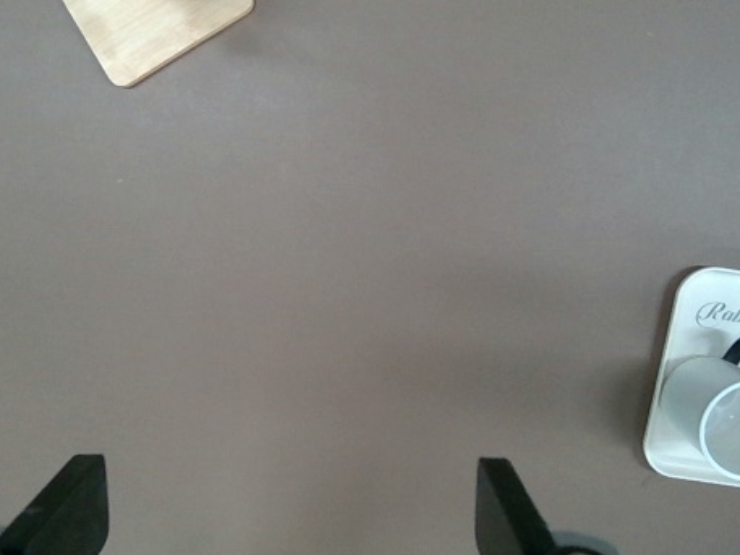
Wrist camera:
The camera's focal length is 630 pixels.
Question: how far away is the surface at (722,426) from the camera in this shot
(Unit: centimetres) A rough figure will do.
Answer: 65cm.

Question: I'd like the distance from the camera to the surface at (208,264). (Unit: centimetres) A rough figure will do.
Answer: 63cm.

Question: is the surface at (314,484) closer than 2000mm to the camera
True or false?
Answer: True.

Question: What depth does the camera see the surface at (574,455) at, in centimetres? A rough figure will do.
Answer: 67cm.

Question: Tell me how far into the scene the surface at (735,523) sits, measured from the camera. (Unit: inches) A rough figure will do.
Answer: 27in.

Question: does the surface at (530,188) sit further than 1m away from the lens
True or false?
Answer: False.

